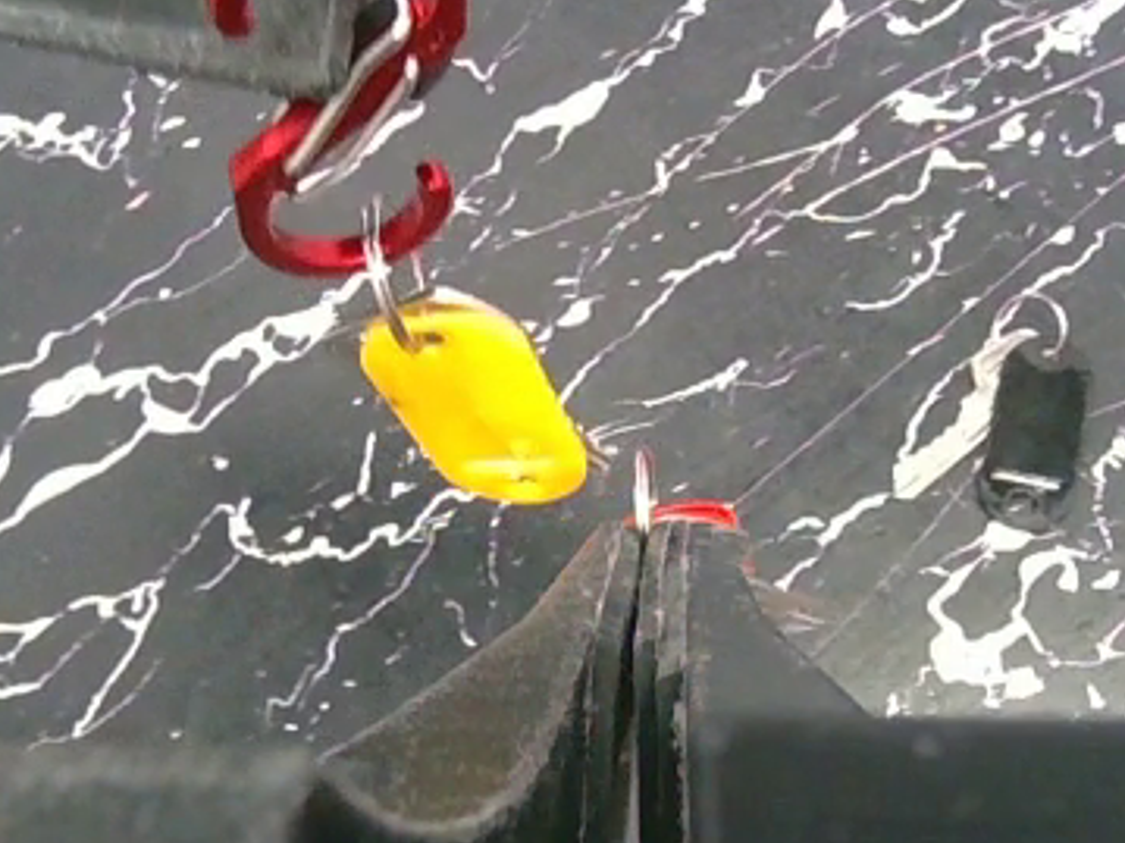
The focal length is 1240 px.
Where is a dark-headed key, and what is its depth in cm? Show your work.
Location: (1032, 430)
Edge pixels: (1016, 523), (1054, 355)
Span in the image = sqrt((1054 - 1016)**2 + (523 - 355)**2) = 172 px
Real span ~ 4.2 cm
Depth = focal length * real span / span in the image = 1240 * 4.2 / 172 = 30.3 cm
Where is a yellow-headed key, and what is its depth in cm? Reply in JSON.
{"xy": [477, 402], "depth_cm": 15.5}
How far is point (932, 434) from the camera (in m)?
0.297
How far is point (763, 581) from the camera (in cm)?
28.8
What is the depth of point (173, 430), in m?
0.331
